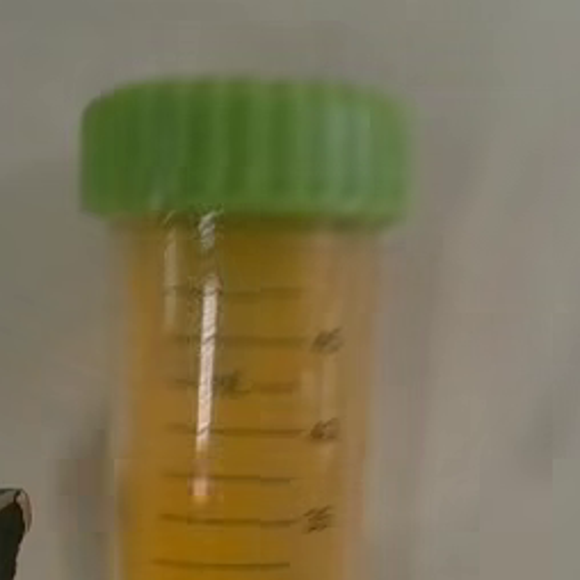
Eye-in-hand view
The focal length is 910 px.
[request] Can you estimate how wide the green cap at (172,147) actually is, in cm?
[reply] roughly 1.4 cm
